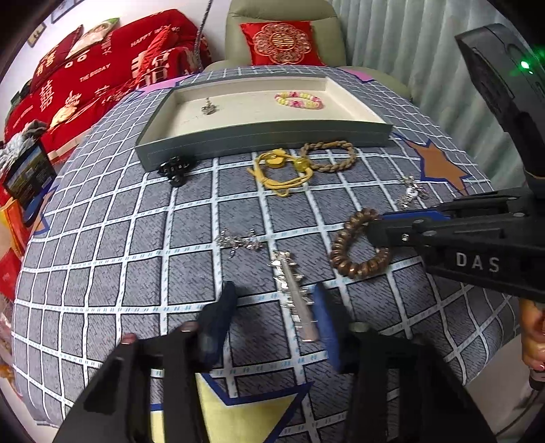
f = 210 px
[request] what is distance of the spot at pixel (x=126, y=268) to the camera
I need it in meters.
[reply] The depth is 0.132 meters.
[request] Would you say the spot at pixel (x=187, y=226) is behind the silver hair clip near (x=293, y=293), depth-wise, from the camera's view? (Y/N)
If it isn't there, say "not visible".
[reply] Y
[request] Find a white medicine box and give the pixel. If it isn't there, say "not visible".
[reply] not visible
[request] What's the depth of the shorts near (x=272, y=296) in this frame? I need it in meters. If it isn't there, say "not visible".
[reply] not visible
